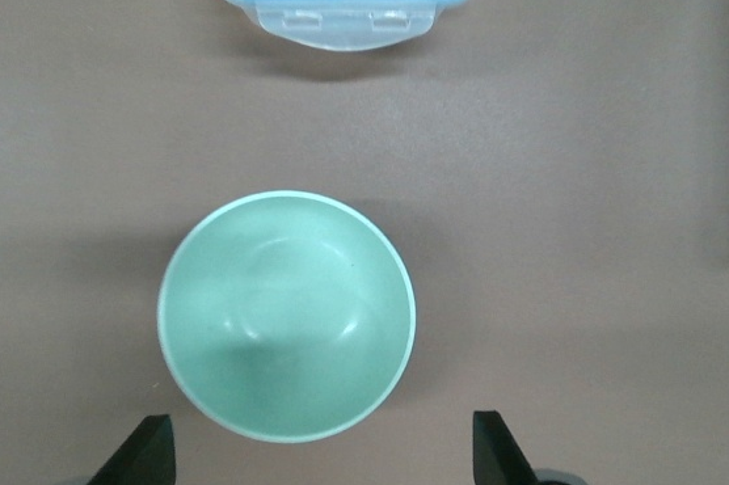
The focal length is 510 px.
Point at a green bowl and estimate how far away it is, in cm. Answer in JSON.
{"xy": [289, 302], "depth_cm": 30.8}
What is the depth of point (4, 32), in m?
0.291
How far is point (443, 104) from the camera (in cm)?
30.2
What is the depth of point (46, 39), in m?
0.292
